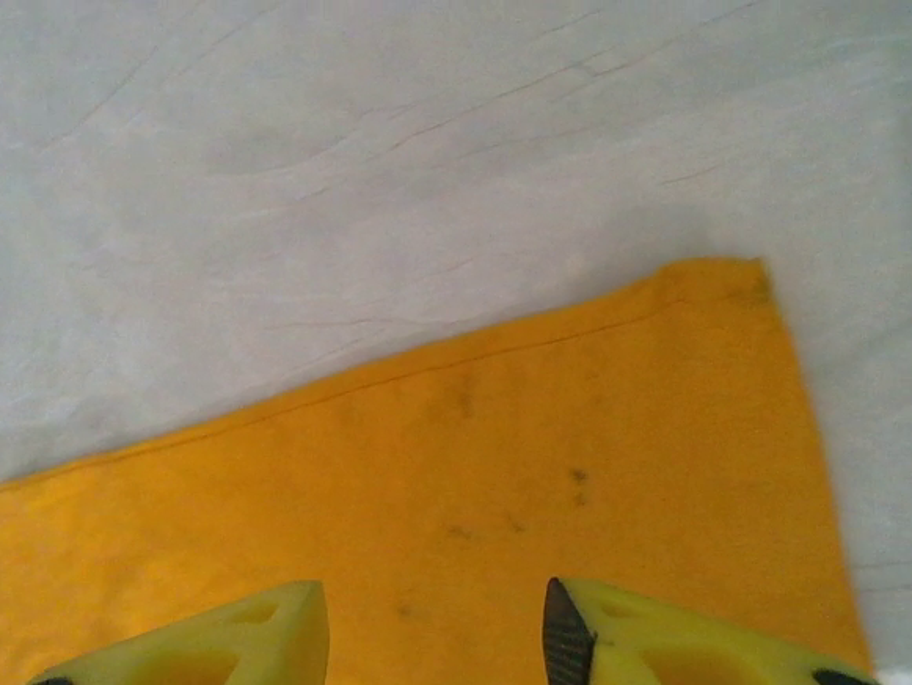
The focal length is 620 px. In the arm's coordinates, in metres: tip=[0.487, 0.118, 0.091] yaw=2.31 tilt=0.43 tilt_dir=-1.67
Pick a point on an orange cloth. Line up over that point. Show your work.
Orange cloth: pixel (623, 439)
Spot straight below the gripper: (516, 472)
Gap right in the image ≈ 0.027 m
Gap up in the image ≈ 0.010 m
Image right, in the arm's axes = (cos(yaw), sin(yaw)) = (cos(2.31), sin(2.31)) = (-0.674, 0.739)
Image up, in the arm's axes = (-sin(yaw), cos(yaw)) = (-0.739, -0.674)
Move = gap right * image right + gap up * image up = 0.027 * (-0.674, 0.739) + 0.010 * (-0.739, -0.674) = (-0.026, 0.013) m
Target = tip + move = (0.487, 0.118) + (-0.026, 0.013) = (0.461, 0.131) m
Distance to move = sqrt((-0.026)^2 + 0.013^2) = 0.029 m
Lined up before moving (within 0.02 m)? 0.029 >= 0.02, so no
